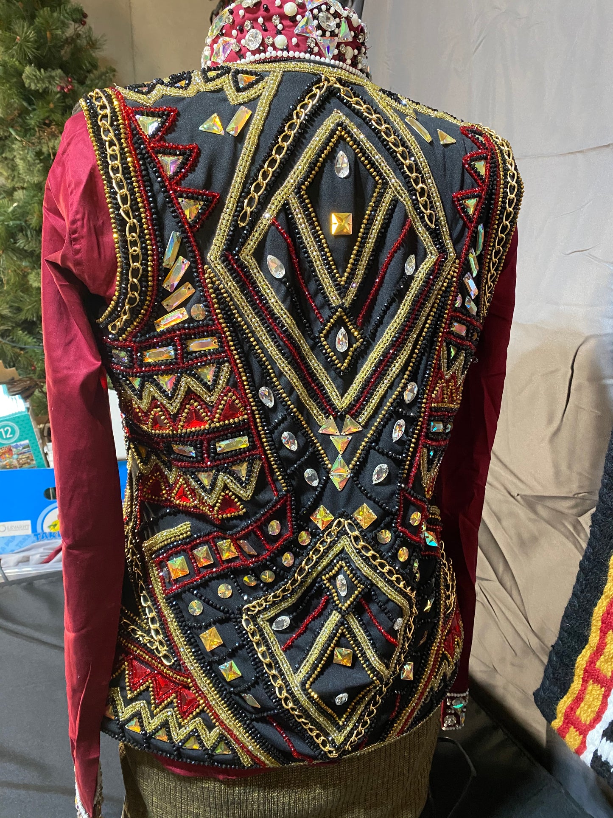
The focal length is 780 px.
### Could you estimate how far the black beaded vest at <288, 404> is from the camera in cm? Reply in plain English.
The camera is separated from the black beaded vest at <288, 404> by 58.8 cm.

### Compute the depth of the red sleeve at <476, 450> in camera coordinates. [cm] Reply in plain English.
Measured from the camera, the red sleeve at <476, 450> is 76.6 cm away.

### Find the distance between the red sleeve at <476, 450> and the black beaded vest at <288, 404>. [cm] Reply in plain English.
A straight line from the red sleeve at <476, 450> to the black beaded vest at <288, 404> would be 25.7 cm long.

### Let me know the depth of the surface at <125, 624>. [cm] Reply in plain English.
From the viewpoint of this photo, the surface at <125, 624> is 66.0 cm away.

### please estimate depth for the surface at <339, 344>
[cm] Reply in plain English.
The surface at <339, 344> has a depth from the camera of 59.7 cm.

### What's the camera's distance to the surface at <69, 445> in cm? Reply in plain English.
From the lens, the surface at <69, 445> is about 59.4 cm away.

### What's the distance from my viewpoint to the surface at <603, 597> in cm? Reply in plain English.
The estimated depth of the surface at <603, 597> from the camera is 61.9 cm.

